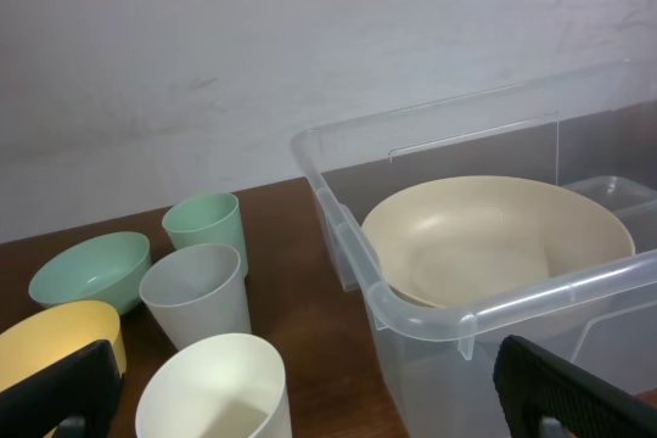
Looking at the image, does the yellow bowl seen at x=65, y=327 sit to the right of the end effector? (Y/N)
N
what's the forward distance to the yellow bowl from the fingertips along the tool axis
19.2 cm
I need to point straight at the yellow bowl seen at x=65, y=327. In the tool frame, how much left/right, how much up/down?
21.4 cm left, 16.1 cm down
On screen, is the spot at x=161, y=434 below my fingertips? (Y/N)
Y
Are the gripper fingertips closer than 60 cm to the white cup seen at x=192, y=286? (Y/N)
Y
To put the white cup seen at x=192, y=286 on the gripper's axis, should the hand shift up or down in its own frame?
down
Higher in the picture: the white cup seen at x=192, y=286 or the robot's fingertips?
the white cup seen at x=192, y=286
